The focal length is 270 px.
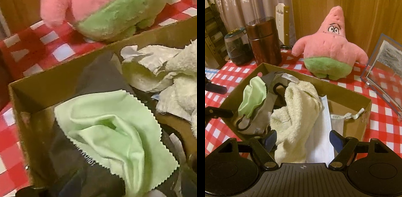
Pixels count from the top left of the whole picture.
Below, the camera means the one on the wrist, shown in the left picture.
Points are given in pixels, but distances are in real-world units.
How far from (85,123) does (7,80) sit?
0.616 ft

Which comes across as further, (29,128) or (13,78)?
(13,78)

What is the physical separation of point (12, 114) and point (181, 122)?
21.7 cm

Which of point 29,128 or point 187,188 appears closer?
point 187,188

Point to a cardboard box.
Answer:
(20, 105)

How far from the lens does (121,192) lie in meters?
0.229

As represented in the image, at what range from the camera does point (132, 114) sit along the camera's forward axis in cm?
22.1

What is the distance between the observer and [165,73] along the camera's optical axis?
0.899 ft

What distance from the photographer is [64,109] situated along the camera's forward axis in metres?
0.234

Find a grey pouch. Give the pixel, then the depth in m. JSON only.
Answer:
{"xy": [95, 72], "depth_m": 0.250}

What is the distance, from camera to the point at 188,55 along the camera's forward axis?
0.748 ft

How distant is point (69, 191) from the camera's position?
0.115 metres

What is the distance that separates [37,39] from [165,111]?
0.256 m

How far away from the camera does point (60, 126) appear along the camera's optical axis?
241 mm

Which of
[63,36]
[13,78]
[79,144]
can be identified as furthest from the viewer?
[63,36]

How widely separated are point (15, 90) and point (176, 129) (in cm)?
18.6

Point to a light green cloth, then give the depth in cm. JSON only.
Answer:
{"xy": [113, 137], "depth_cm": 21.2}

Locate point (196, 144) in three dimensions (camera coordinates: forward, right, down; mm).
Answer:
(273, 105, 50)

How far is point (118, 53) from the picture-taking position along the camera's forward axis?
30.8 cm

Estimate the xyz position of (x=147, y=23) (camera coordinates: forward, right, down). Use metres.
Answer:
(0.395, 0.072, -0.115)
